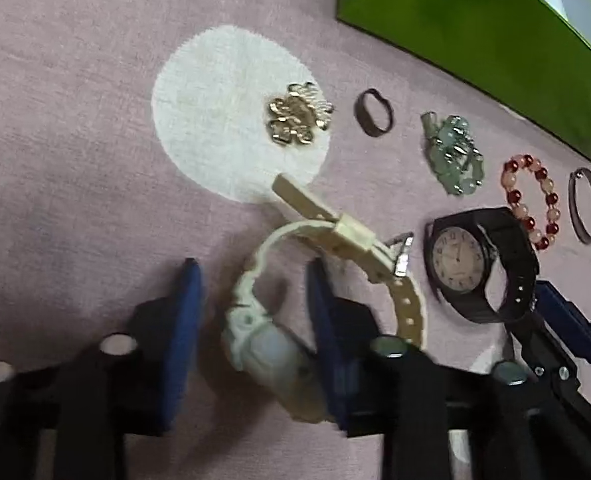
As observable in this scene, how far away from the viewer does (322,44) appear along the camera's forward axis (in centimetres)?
16.3

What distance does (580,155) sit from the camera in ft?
0.874

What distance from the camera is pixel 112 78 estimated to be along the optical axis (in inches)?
4.86

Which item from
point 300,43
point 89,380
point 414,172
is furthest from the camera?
point 414,172

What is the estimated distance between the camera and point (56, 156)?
0.374 ft

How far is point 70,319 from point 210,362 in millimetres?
48

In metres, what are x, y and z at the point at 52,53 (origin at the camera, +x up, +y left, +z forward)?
(0.063, 0.085, 0.113)

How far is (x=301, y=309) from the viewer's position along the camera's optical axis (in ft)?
0.488

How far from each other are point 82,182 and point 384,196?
0.388 feet

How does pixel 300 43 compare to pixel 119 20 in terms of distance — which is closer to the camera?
pixel 119 20

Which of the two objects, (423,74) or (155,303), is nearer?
(155,303)

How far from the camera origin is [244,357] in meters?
0.114

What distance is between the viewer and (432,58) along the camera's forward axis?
18.7cm

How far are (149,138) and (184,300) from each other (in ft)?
0.201

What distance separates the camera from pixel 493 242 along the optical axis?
0.192 metres

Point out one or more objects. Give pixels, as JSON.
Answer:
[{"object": "cream watch", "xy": [305, 283]}]

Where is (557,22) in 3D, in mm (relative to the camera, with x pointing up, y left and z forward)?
(89, -123, 137)

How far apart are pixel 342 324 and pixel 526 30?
0.516ft
